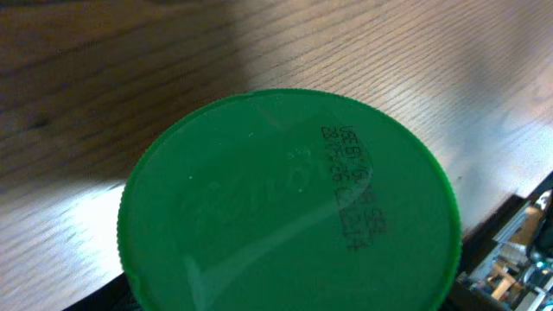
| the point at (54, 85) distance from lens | 3.3 inches |
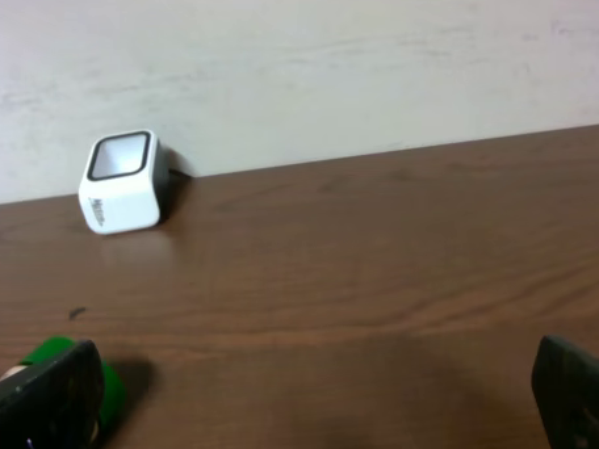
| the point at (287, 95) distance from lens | 22.0 inches |
